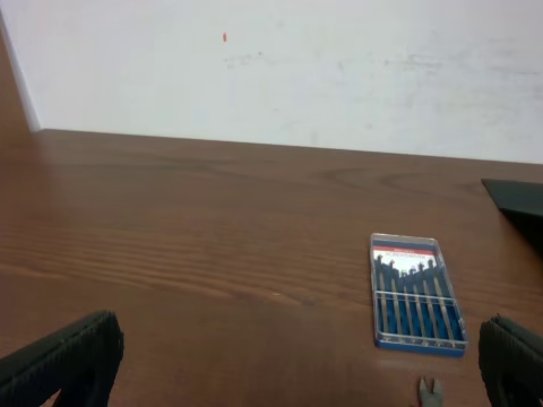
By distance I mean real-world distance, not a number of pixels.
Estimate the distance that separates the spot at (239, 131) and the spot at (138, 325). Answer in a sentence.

It's about 389 mm.

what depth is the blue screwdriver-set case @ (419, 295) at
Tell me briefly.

Estimated at 308 mm.

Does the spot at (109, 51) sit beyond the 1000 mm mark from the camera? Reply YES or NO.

NO

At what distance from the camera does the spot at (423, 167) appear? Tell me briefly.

Looks like 543 mm.

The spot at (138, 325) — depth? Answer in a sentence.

The camera is 312 mm from the spot at (138, 325).

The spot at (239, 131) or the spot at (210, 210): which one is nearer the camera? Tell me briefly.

The spot at (210, 210).

